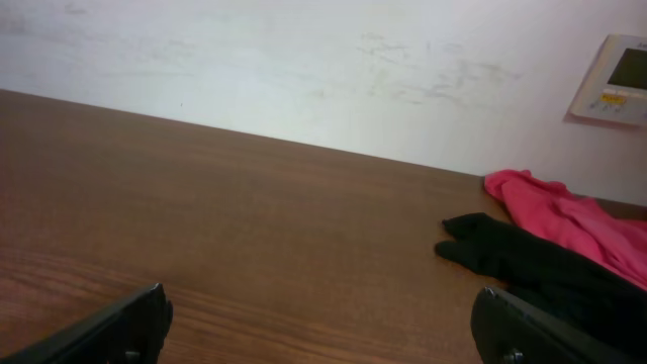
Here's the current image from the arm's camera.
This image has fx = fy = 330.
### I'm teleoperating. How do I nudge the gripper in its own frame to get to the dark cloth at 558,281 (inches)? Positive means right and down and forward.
(9.5, 6.2, 7.4)

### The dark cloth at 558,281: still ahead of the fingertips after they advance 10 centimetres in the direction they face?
yes

